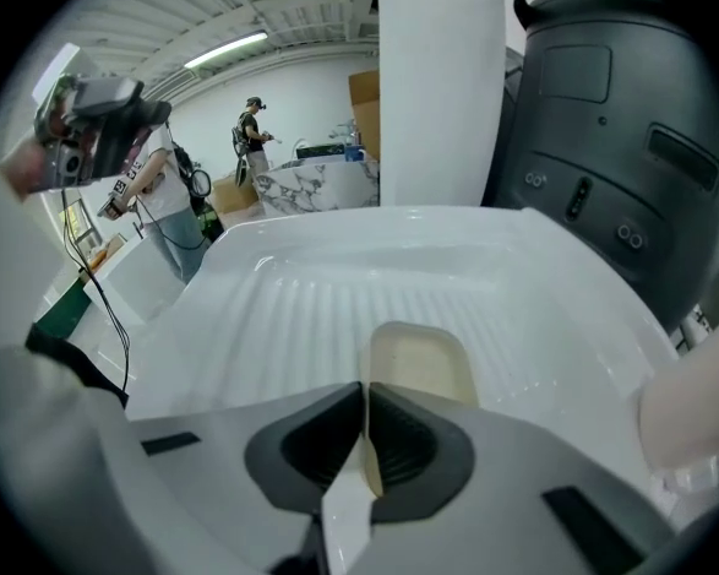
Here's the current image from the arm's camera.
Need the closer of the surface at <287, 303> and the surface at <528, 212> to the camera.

The surface at <287, 303>.

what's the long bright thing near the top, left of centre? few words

a fluorescent ceiling light

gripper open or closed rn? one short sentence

The gripper is closed, with its fingertips together.

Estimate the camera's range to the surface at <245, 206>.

312.7cm.

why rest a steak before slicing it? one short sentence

Resting helps the meat keep its juices when it's cut.

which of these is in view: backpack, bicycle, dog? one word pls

Backpack

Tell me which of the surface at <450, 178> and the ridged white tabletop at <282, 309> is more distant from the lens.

The surface at <450, 178>.

